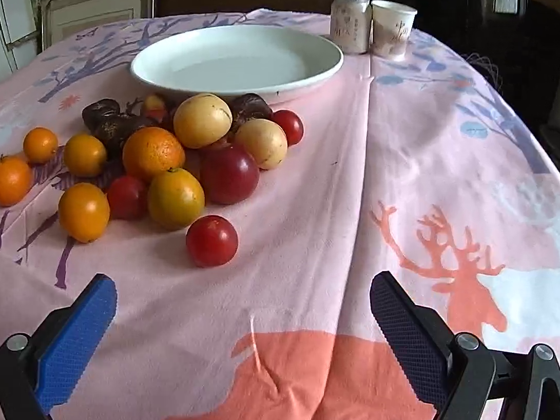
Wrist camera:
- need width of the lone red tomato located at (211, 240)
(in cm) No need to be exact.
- Looks like 3 cm.
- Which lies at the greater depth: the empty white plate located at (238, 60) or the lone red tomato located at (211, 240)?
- the empty white plate
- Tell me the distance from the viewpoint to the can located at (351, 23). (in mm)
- Depth: 404 mm.
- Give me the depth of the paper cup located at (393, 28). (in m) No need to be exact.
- About 0.39 m.
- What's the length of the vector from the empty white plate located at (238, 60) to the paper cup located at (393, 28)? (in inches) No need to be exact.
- It's about 9 in.
